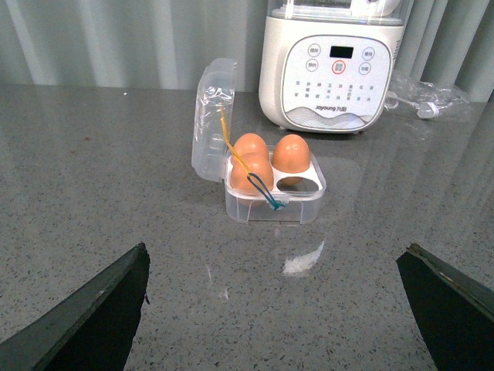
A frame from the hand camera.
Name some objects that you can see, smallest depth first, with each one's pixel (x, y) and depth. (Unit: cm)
- brown egg: [258, 165], 29.2 cm
- clear plastic egg container: [300, 195], 29.3 cm
- brown egg: [291, 154], 32.5 cm
- brown egg: [249, 142], 32.8 cm
- white kitchen appliance: [327, 66], 42.4 cm
- white power plug: [425, 110], 60.0 cm
- clear plastic bag: [430, 101], 60.3 cm

